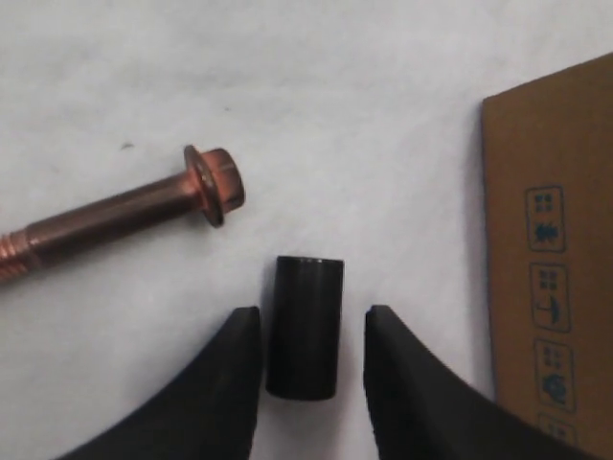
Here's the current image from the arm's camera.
length estimate for the black sleeve at <305, 327>:
3.5 centimeters
the black sleeve at <305, 327> width (real):
1.8 centimeters
point-to-point distance the copper bolt at <125, 212>–the black sleeve at <305, 327>:
5.0 centimeters
